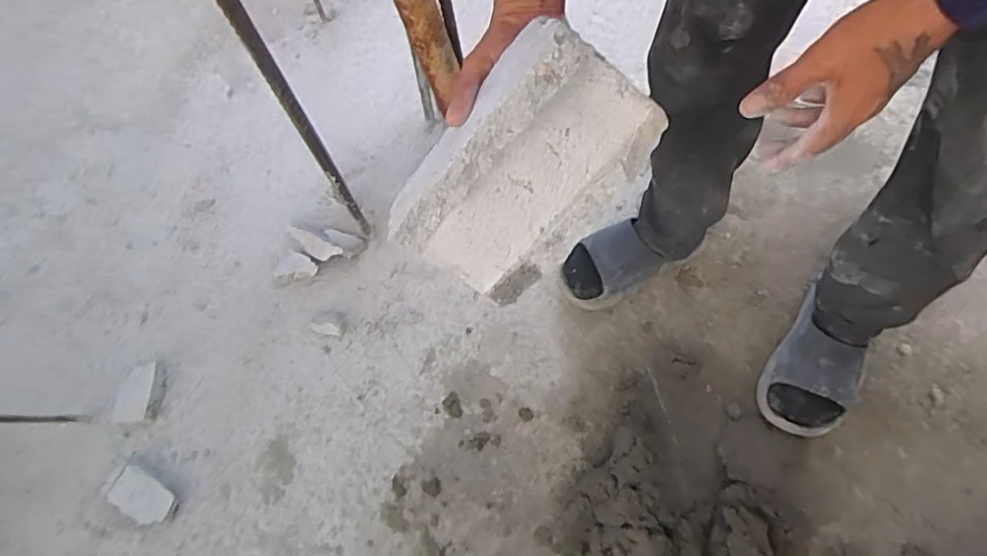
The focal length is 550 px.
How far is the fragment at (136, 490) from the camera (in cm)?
75.6
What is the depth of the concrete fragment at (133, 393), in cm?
82.2
